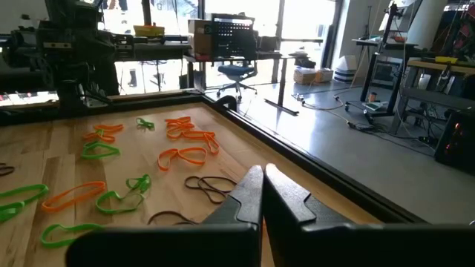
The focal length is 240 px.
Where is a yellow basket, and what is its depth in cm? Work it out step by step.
Pixel: (144, 30)
Opposite edges: (135, 30), (164, 32)
Apparent size = sqrt((164 - 135)^2 + (32 - 30)^2) = 29 px
True size: about 14.0 cm
Depth = focal length * true size / apparent size = 240 * 14.0 / 29 = 115.9 cm
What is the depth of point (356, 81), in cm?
485.7
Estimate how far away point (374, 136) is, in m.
2.717
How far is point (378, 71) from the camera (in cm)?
431.6
